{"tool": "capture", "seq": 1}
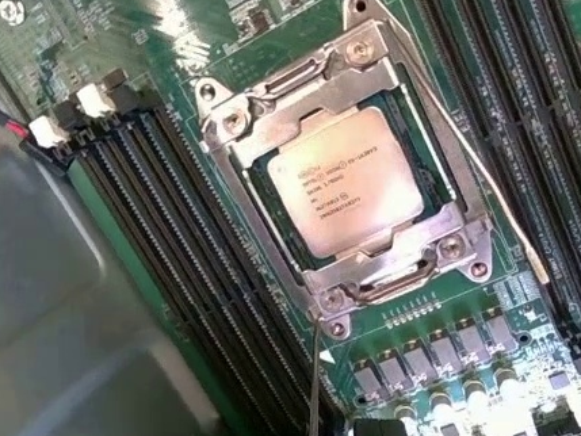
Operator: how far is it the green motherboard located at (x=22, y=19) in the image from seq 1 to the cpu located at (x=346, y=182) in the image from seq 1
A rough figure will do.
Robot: roughly 12 cm
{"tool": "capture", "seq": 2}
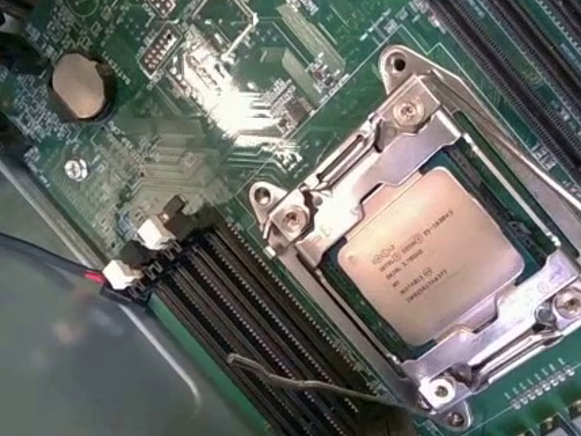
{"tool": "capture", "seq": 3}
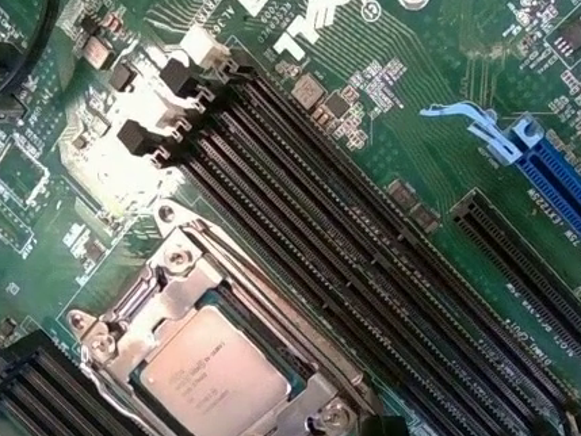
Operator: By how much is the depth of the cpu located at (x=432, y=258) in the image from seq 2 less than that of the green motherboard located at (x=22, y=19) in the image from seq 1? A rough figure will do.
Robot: 2 cm
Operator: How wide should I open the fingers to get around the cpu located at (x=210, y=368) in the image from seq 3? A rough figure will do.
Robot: roughly 4 cm
